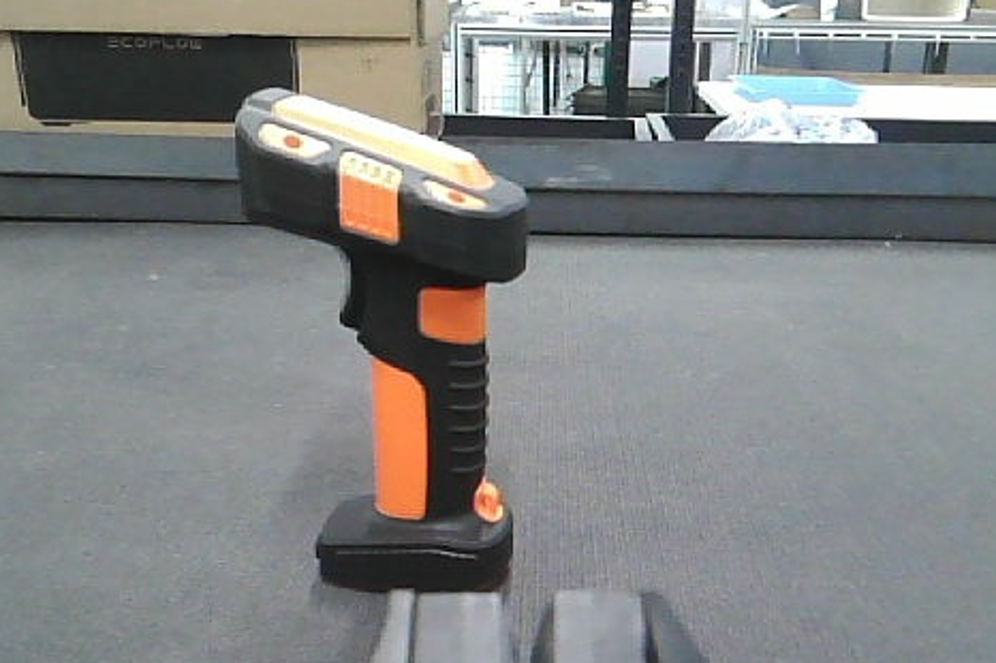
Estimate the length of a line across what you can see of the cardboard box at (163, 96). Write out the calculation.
Actual size ≈ 8.3 cm
Edges: (163, 131), (165, 37)
Apparent size = √((165 − 163)² + (131 − 37)²) = 94 px
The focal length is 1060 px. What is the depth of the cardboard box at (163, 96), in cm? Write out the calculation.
Depth = focal length × actual size / apparent size = 1060 × 8.3 / 94 = 93.6 cm
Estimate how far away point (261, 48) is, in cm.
96.1
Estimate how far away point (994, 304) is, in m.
0.78
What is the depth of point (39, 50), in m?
0.96
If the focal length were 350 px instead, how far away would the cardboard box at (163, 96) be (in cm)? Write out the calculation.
Depth = focal length × actual size / apparent size = 350 × 8.3 / 94 = 30.9 cm
